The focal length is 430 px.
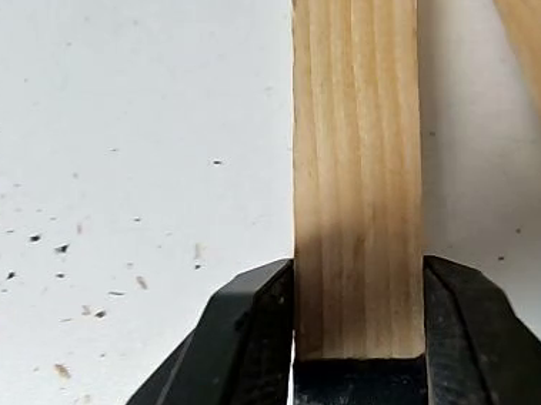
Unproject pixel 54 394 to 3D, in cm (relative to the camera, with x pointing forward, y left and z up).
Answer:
(12.1, 5.5, -5.0)

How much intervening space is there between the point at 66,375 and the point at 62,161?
0.057m

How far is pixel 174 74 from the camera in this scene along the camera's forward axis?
0.126 metres

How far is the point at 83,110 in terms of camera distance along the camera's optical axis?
0.427 feet

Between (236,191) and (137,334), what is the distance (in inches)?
1.79

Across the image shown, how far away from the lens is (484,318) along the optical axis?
0.064 m

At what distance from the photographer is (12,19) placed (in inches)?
5.44

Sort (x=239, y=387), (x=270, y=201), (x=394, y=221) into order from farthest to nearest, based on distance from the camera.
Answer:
(x=270, y=201)
(x=394, y=221)
(x=239, y=387)

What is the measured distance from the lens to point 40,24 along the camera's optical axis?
136 millimetres

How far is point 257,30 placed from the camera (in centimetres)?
12.4

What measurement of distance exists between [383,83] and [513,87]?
0.038 m

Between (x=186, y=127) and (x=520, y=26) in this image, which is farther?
(x=186, y=127)

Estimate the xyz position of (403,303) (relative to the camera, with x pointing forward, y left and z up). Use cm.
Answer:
(8.8, -2.8, -2.1)

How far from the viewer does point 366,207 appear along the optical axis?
0.304 ft

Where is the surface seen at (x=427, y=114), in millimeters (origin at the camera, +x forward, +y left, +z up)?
(111, -41, 23)

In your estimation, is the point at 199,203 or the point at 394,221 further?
the point at 199,203

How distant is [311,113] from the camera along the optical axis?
99 millimetres

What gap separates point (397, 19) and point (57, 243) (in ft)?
0.338

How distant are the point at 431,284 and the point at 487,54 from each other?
6.6cm

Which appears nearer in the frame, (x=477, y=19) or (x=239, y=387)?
(x=239, y=387)

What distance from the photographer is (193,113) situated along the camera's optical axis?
0.407ft

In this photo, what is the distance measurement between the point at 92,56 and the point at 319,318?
0.095 m

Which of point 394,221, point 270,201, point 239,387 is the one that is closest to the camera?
point 239,387
